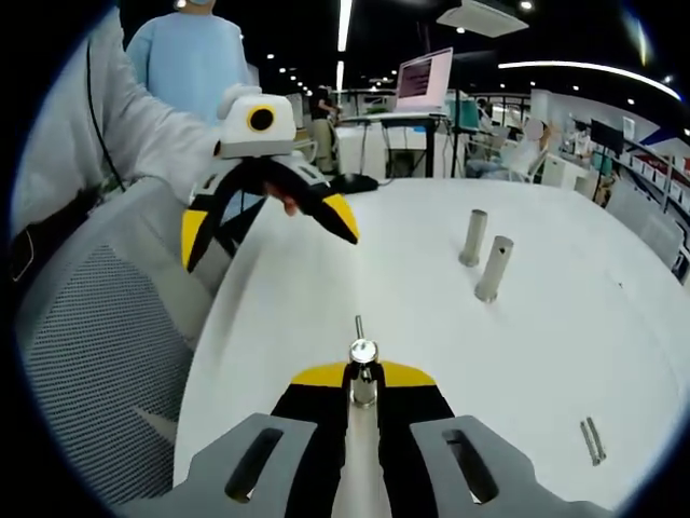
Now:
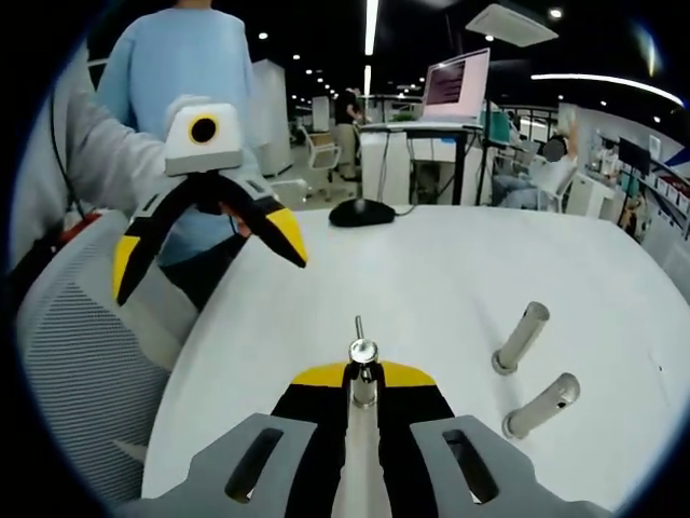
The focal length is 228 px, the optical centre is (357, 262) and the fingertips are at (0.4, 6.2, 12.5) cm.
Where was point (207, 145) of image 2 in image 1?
[264, 133]
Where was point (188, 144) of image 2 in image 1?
[246, 130]
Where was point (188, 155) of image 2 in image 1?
[244, 141]
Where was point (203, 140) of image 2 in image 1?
[260, 128]
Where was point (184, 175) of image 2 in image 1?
[239, 158]
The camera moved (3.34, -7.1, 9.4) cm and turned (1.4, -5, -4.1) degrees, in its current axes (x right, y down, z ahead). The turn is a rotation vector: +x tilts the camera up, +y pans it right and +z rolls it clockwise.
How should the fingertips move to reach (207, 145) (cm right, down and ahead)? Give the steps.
Same point in image 1: (264, 133)
Lens distortion: too large to triangulate
Estimated depth ≈ 14.5 cm
Right of the camera ≈ -12.9 cm
Down from the camera ≈ -10.1 cm
From the fingertips = (right, down, depth) − fingertips = (-12.9, -10.1, 14.5) − (0.4, 6.2, 12.5) = (-13.3, -16.3, 2.0) cm
Between the fingers? no
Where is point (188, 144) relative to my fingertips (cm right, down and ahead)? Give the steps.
Same point in image 1: (246, 130)
Lens distortion: too large to triangulate
Estimated depth ≈ 13.3 cm
Right of the camera ≈ -14.3 cm
Down from the camera ≈ -10.0 cm
From the fingertips = (right, down, depth) − fingertips = (-14.3, -10.0, 13.3) − (0.4, 6.2, 12.5) = (-14.7, -16.2, 0.8) cm
Between the fingers? no
